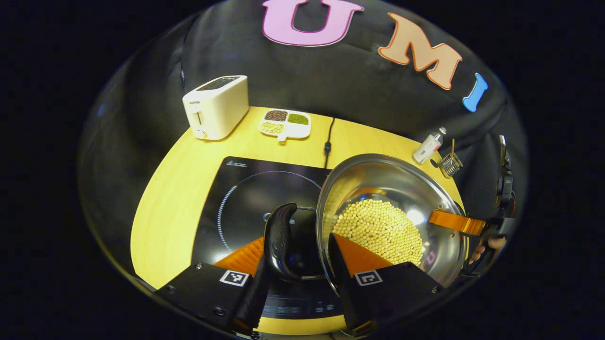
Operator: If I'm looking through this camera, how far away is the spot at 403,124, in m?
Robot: 0.490 metres
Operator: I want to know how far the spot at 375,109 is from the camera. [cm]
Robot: 46.5 centimetres
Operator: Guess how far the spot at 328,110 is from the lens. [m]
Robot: 0.510 metres
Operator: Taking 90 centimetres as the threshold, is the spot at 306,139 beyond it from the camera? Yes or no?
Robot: no
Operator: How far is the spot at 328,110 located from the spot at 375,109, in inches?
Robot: 7.0 inches
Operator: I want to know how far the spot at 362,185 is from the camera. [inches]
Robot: 8.8 inches
